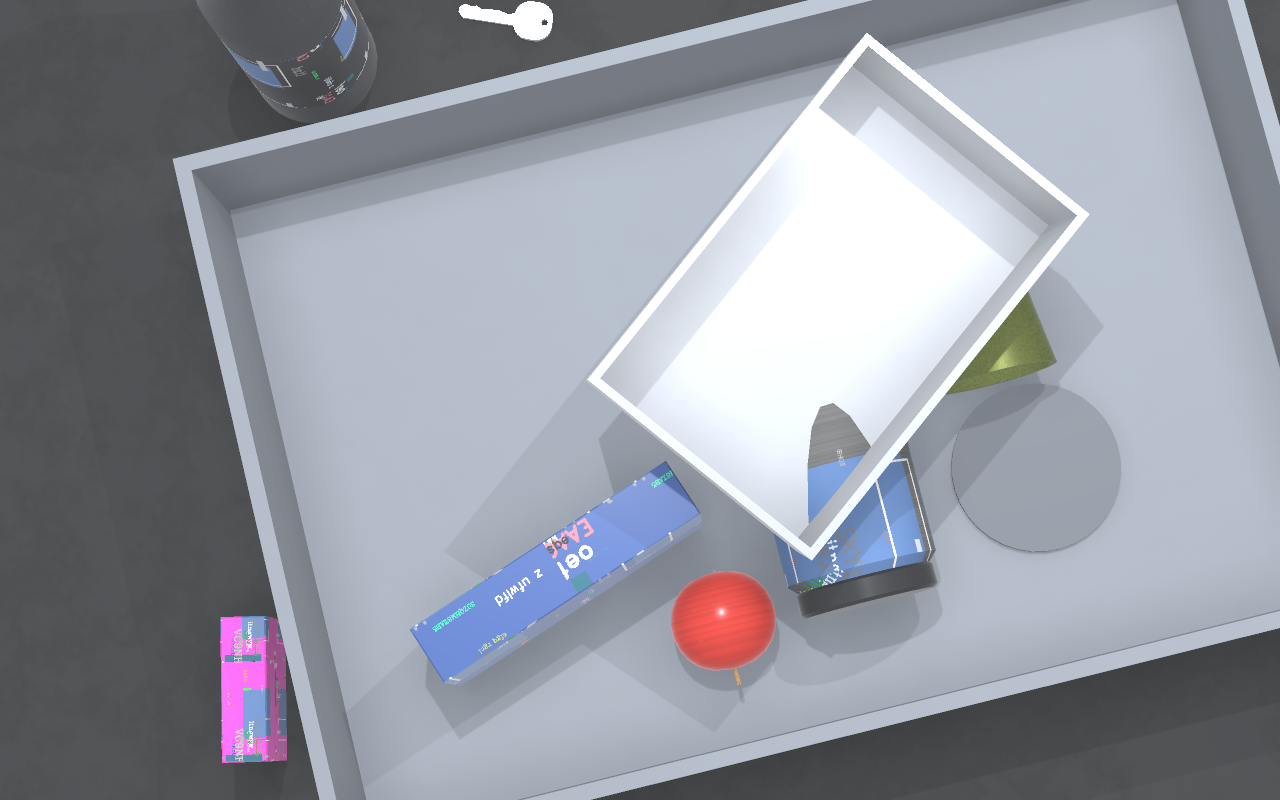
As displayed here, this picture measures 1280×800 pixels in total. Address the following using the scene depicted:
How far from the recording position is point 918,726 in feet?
5.15

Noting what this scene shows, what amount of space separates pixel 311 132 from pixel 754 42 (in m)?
0.26

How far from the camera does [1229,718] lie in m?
1.57

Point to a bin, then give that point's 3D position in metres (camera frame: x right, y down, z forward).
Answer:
(837, 292), at (0.110, -0.060, 1.505)

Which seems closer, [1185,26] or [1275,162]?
[1275,162]

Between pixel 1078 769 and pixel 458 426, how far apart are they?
1.362 feet

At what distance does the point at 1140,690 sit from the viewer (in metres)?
1.57

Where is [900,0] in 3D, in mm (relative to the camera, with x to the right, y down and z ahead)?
(147, -225, 1518)

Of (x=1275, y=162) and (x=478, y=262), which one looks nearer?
(x=1275, y=162)

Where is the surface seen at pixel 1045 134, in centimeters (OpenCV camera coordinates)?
(24.2, -15.9, 160.8)

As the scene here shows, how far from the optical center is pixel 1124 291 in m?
1.59

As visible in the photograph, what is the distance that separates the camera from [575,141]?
5.305ft

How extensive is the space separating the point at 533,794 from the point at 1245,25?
59.7 cm

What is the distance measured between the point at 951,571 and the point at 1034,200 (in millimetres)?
236

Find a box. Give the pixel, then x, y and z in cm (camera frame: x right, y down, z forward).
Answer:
[558, 576], at (-4.5, 9.8, 148.8)

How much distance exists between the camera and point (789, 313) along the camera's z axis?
150.4 centimetres

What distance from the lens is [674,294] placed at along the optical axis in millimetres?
1502

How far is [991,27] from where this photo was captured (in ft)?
5.31

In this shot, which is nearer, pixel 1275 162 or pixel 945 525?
pixel 1275 162
